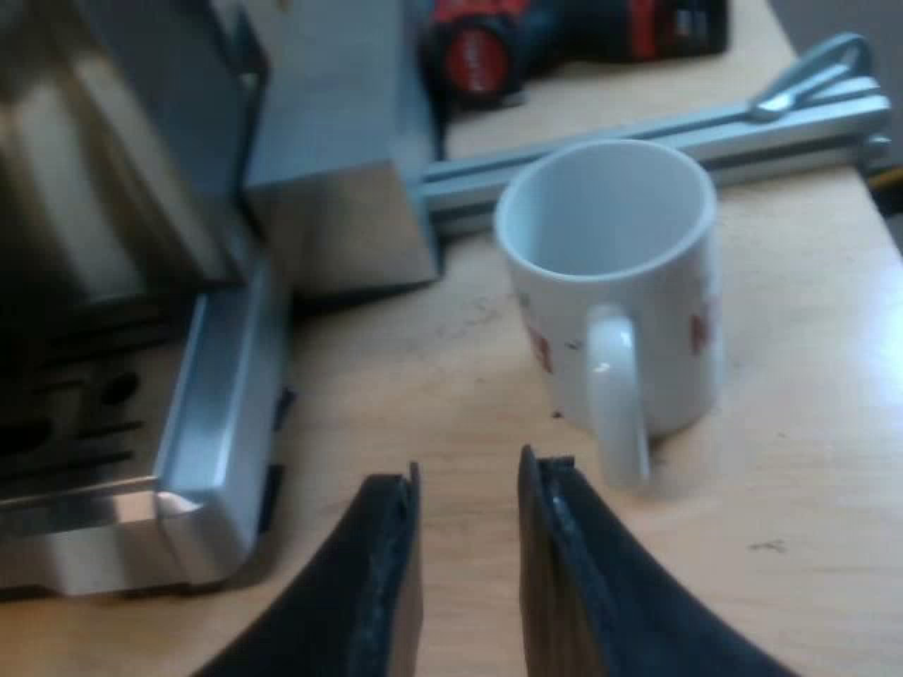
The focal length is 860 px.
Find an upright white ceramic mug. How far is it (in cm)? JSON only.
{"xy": [605, 282], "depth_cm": 30.0}
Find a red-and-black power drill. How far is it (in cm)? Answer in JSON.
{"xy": [566, 35], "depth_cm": 55.2}
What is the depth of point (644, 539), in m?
0.33
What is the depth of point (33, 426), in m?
0.38
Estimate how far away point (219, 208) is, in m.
0.40
